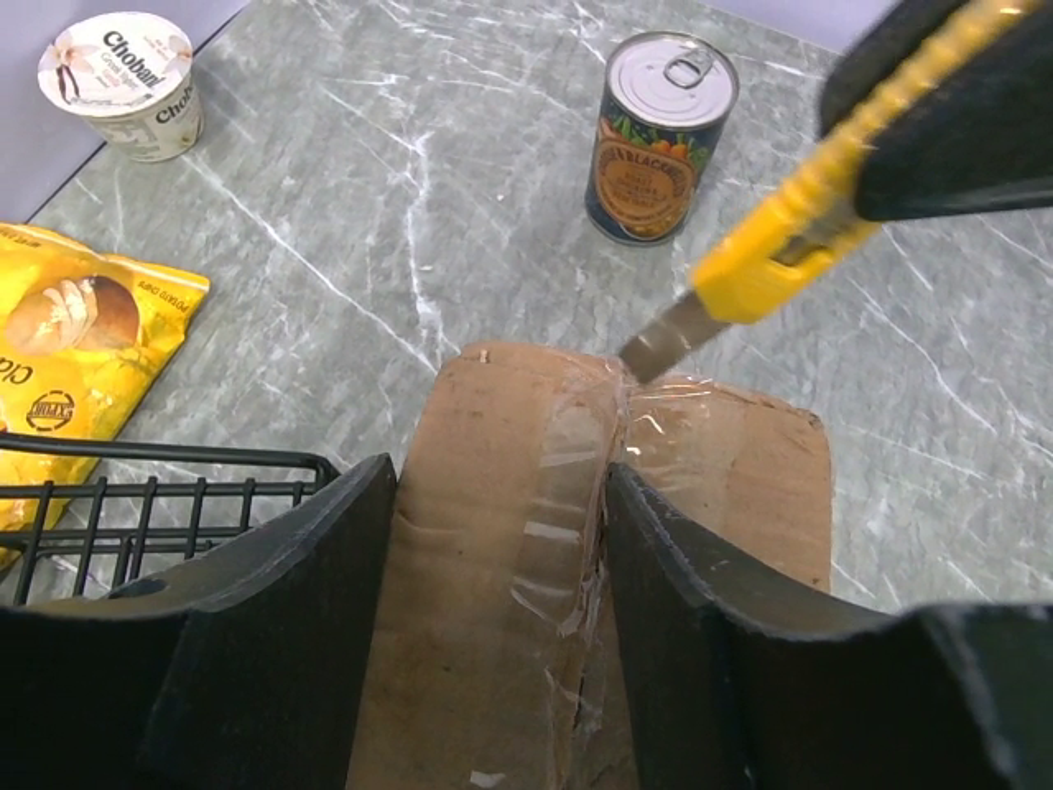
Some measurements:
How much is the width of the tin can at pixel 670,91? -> 68 millimeters
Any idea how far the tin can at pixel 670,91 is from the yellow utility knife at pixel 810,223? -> 284 millimeters
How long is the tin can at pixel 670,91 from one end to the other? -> 124 millimeters
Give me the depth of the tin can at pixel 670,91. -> 355 millimeters
